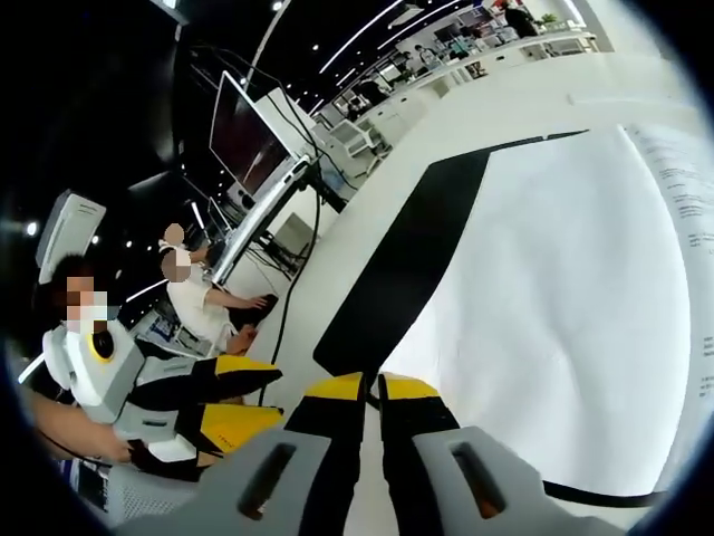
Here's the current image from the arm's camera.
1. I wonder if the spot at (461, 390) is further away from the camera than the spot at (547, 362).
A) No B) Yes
B
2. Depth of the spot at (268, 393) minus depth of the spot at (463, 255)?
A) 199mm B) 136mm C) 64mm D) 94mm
C
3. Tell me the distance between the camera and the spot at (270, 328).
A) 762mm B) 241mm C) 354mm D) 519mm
C
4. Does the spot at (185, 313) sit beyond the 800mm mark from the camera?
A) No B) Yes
B
